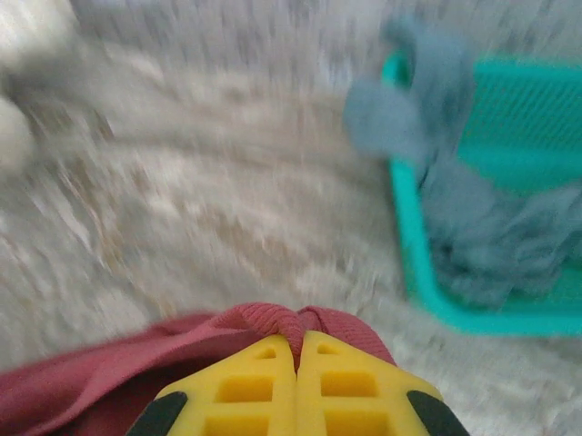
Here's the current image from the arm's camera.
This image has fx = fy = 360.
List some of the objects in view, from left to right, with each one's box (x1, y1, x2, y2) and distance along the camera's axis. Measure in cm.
1. white round object: [0, 97, 35, 180], 29.7 cm
2. gray cloth: [344, 17, 582, 306], 32.6 cm
3. teal plastic basket: [383, 54, 582, 336], 40.6 cm

